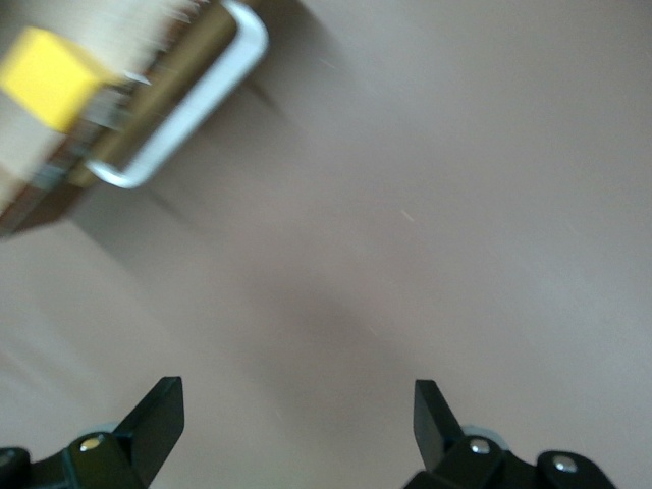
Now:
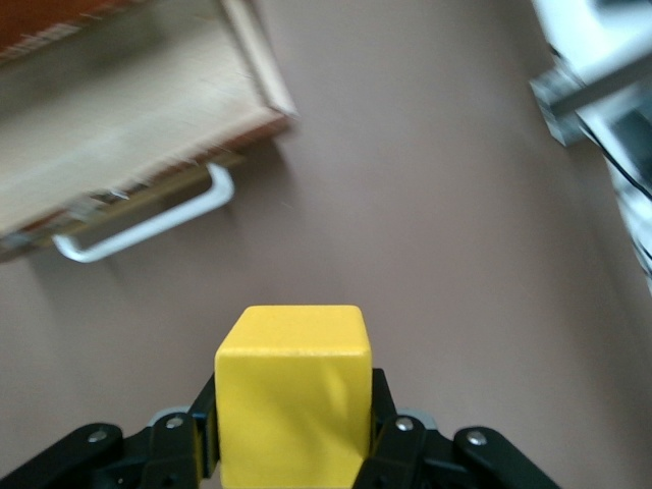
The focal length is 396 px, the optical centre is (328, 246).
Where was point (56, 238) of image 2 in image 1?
[92, 166]
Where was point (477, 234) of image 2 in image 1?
[571, 15]
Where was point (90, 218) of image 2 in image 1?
[116, 123]
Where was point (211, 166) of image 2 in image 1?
[229, 3]
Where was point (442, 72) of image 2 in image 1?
out of view
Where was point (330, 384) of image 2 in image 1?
out of view
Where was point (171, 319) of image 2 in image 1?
[247, 239]
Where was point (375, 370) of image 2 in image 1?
on the gripper
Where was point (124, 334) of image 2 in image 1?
[206, 271]
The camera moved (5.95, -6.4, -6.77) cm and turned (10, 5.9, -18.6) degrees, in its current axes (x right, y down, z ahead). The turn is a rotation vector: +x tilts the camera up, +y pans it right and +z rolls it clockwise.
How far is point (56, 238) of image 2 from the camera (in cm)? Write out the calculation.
In image 1: (92, 166)
Lens distortion: small
Corrected for the turn = (92, 166) rotated by (-10, -5.9, 18.6) degrees = (73, 153)
Disparity in y = 153 - 238 = -85 px
Pixels from centre = 153 - 246 = -93 px
Depth = (focal length · move down - pixels from centre · move ahead) / disparity = (396 · (-6.4) - (-93) · (-6.77)) / (-85) = (-2534.4 - 629.61) / (-85) = -3164.01 / (-85) = 37.2 cm
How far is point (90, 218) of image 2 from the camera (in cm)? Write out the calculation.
In image 1: (116, 123)
Lens distortion: small
Corrected for the turn = (116, 123) rotated by (-10, -5.9, 18.6) degrees = (115, 123)
Disparity in y = 123 - 218 = -95 px
Pixels from centre = 123 - 246 = -123 px
Depth = (focal length · move down - pixels from centre · move ahead) / disparity = (396 · (-6.4) - (-123) · (-6.77)) / (-95) = (-2534.4 - 832.71) / (-95) = -3367.11 / (-95) = 35.4 cm
